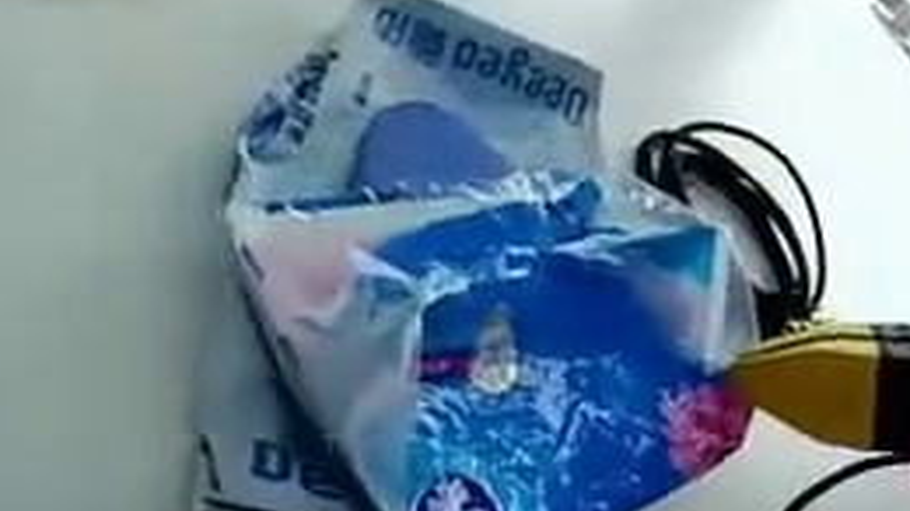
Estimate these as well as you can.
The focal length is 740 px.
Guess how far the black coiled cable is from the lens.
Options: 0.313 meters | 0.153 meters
0.313 meters
